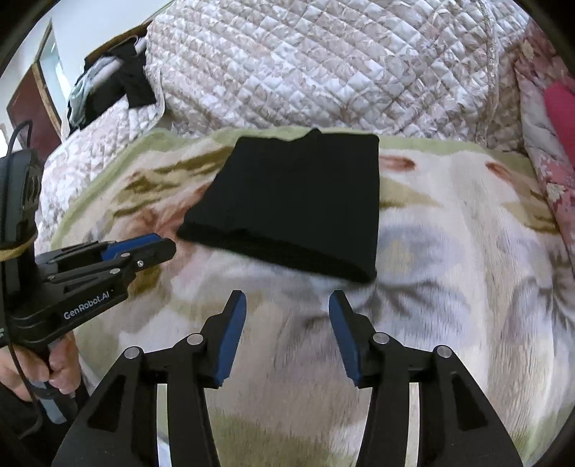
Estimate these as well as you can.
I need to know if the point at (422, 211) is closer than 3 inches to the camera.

no

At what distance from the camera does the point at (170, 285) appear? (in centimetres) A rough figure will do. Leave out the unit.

20

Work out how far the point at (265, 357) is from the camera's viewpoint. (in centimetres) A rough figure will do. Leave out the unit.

14

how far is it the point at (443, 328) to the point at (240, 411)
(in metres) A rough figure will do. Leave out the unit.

0.16

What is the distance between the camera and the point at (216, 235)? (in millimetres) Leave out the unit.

210

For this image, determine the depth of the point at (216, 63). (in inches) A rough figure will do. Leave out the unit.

14

